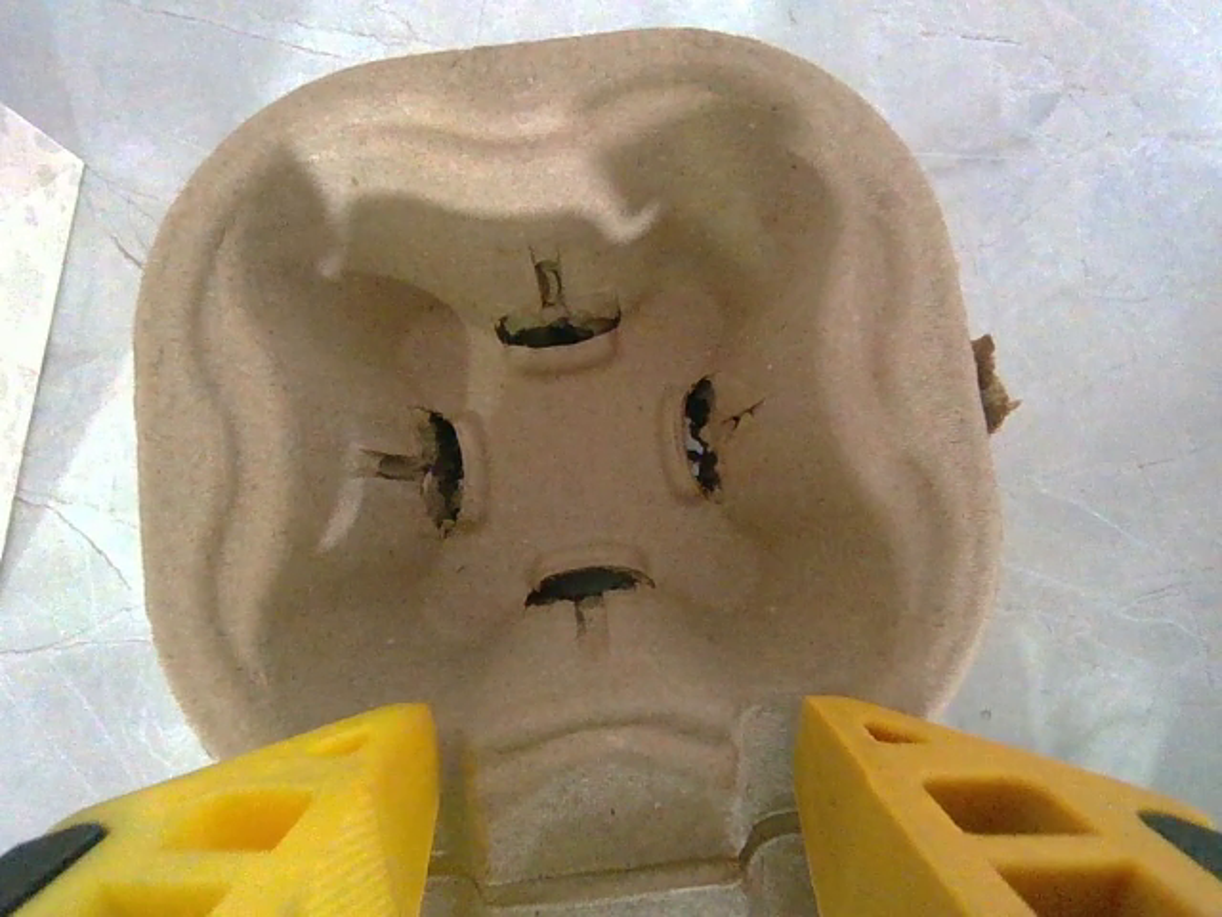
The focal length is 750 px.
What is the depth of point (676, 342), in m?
0.132
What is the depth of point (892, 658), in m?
0.093
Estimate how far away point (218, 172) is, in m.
0.096
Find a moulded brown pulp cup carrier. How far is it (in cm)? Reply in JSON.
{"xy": [558, 400], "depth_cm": 13.3}
